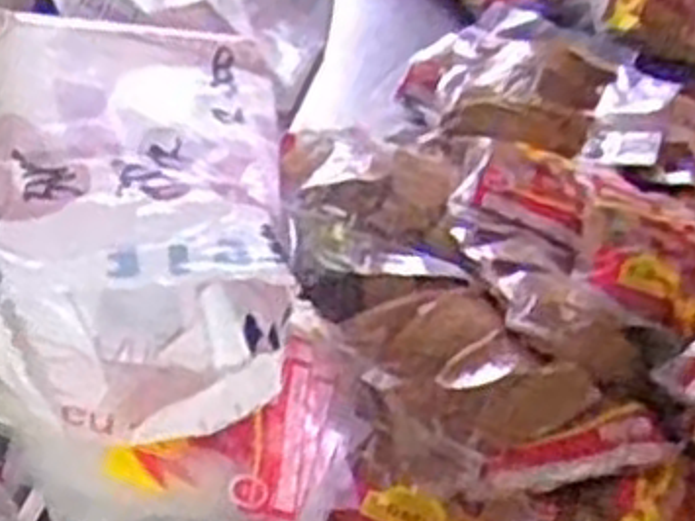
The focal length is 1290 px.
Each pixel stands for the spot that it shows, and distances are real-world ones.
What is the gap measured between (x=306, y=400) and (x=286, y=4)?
0.414m

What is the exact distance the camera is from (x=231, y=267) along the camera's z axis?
71.8cm

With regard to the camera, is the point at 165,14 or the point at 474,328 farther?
the point at 165,14

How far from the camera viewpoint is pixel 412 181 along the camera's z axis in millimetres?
918

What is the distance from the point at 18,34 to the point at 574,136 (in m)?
0.428

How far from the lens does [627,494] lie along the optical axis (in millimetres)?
818

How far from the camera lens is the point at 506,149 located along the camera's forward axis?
965 millimetres

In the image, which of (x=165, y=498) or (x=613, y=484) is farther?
(x=613, y=484)

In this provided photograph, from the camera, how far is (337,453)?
30.73 inches

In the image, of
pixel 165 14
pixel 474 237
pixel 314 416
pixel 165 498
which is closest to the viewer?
pixel 165 498

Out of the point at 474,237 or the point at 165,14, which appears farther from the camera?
the point at 165,14

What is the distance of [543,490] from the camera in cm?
80.4

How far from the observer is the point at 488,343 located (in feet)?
2.665

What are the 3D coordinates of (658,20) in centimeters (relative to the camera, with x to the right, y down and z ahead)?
(27.6, -21.7, 124.0)

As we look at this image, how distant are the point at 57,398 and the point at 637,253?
39.2 cm

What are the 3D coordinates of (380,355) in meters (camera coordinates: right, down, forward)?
(0.019, 0.060, 0.820)

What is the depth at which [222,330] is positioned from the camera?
30.26 inches

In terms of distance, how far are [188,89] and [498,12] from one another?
1.322 feet

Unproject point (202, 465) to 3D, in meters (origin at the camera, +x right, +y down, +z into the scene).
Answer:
(-0.085, 0.120, 0.749)

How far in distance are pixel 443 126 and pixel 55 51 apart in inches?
12.75

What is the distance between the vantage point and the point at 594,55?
110.8cm

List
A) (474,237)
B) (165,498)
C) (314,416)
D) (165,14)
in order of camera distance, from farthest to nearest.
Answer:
(165,14) → (474,237) → (314,416) → (165,498)

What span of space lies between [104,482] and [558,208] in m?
0.402
